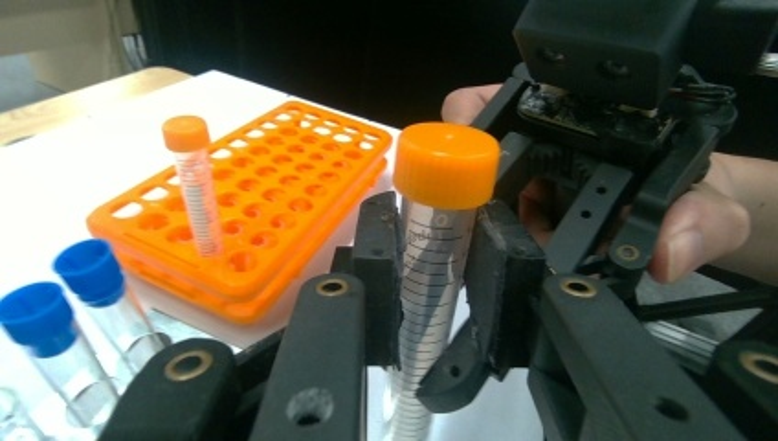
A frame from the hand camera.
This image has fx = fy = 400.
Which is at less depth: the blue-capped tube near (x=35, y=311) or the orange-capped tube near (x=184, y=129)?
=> the blue-capped tube
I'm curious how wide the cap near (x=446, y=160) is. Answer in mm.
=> 21 millimetres
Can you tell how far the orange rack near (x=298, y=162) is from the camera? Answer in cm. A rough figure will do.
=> 33 centimetres
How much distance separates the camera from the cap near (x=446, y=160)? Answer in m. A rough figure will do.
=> 0.08 metres
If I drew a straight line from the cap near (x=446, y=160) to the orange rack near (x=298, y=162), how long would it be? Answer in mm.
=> 268 millimetres
